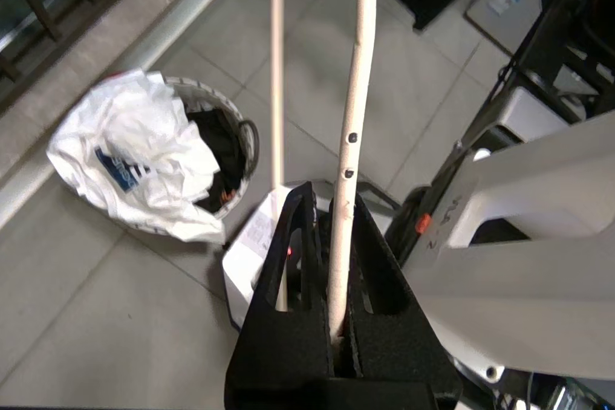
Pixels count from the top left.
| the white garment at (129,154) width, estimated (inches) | 11.0 |
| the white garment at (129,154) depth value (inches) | 31.4 |
